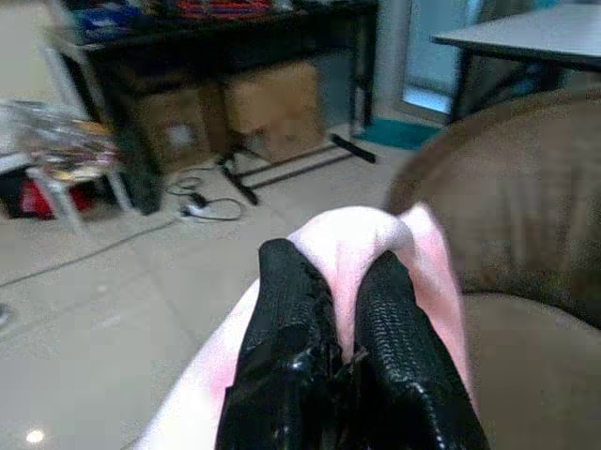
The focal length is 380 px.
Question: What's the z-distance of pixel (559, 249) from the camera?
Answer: around 59.7 cm

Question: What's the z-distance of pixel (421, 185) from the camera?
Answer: around 60.8 cm

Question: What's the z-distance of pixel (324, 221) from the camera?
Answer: around 9.4 cm

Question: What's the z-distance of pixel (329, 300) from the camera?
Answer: around 7.0 cm

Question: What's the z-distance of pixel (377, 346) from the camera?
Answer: around 6.1 cm

